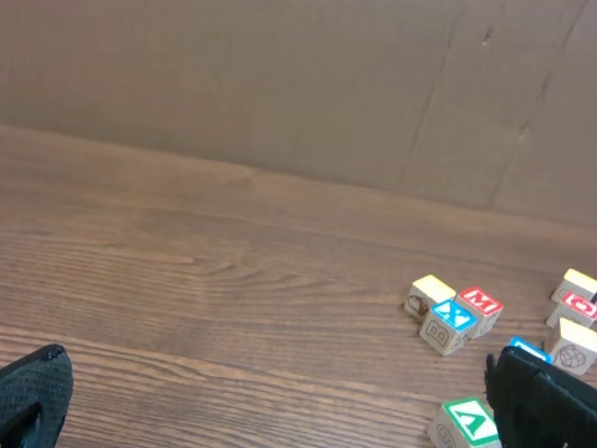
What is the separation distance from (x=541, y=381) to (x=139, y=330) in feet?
0.939

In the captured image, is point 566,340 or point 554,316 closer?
point 566,340

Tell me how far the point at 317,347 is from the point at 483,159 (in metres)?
0.428

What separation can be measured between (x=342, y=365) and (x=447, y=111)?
41.2 centimetres

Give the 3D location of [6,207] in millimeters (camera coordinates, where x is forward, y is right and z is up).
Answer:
(409, -310, 18)

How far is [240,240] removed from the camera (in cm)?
43.8

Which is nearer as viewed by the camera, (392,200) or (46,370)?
(46,370)

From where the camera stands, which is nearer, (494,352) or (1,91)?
(494,352)

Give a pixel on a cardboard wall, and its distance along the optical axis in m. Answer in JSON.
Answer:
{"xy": [251, 87], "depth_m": 0.571}

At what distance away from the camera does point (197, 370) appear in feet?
0.934

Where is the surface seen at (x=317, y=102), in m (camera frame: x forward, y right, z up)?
(0.577, 0.026, 0.172)

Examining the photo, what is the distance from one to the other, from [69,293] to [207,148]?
13.57 inches

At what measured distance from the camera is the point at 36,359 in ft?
0.262

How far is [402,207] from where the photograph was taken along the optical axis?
0.590m

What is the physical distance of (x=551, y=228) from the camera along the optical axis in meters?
0.620

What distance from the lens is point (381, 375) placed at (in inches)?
12.37

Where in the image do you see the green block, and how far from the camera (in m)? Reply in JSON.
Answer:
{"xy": [464, 421], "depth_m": 0.256}

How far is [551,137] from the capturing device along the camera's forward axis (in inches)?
23.22

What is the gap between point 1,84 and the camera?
58.5 centimetres
